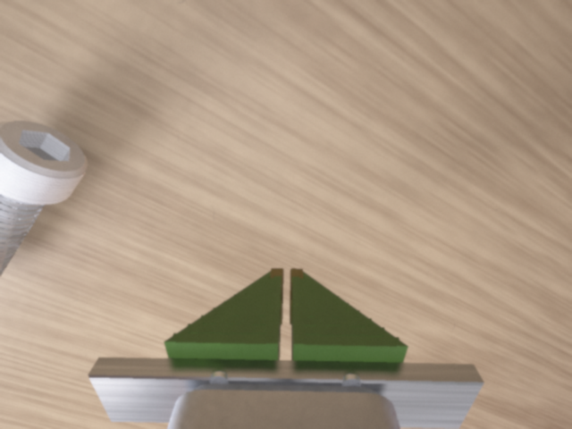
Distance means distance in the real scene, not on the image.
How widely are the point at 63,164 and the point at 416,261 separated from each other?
0.172 m

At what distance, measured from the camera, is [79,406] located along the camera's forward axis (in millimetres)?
227

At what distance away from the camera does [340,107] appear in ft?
0.413

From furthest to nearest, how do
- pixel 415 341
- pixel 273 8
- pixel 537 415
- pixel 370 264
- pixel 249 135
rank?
1. pixel 537 415
2. pixel 415 341
3. pixel 370 264
4. pixel 249 135
5. pixel 273 8

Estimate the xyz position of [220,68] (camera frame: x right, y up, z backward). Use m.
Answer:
(-0.026, 0.058, -0.118)

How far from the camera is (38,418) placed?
0.769ft

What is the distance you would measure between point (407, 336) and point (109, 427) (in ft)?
0.806

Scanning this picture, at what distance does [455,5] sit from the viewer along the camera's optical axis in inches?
4.31

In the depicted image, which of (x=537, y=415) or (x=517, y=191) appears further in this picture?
(x=537, y=415)

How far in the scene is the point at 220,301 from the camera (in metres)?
0.178

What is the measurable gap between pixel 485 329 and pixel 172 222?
0.204 meters

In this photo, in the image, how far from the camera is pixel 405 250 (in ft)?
0.532

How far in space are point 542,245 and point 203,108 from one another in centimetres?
18.8

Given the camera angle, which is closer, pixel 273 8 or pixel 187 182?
pixel 273 8

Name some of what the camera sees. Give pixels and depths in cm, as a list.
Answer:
- bolt (32, 178): 10.8 cm

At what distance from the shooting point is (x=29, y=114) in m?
0.125

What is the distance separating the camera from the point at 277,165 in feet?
0.452

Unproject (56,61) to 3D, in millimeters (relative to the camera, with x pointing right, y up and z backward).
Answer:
(-89, 59, -116)
